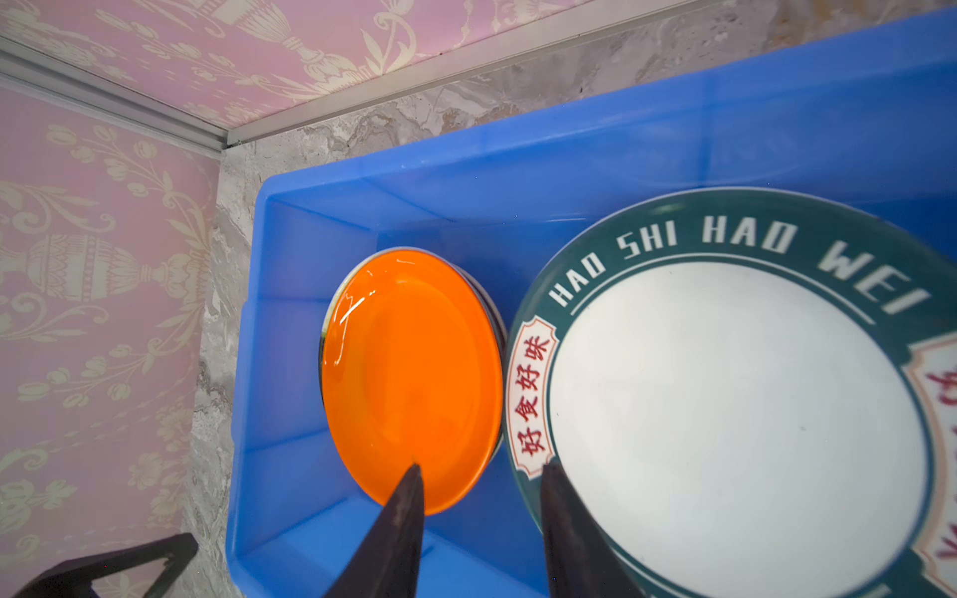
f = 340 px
Operator: Move the end effector until it points at the blue bin seen at (x=829, y=119) — how far in each direction, sideways and vertical?
(A) 9.8cm to the right and 8.6cm up (B) 9.8cm to the left and 8.6cm down (C) 9.8cm to the left and 8.6cm up (D) 9.8cm to the right and 8.6cm down
Robot: (A) 9.8cm to the right and 8.6cm up
Operator: Tell me whether the orange plate seen at (x=410, y=345) sits left of the fingers.
(A) Yes (B) No
Robot: (A) Yes
Operator: lateral offset of the lettered plate seen at (x=732, y=362) from the gripper fingers?
(A) 11.4cm to the right (B) 11.4cm to the left
Robot: (A) 11.4cm to the right
Operator: The lettered plate seen at (x=732, y=362): still ahead of the fingertips after they advance 7cm in the direction they face?
(A) No (B) Yes
Robot: (A) No
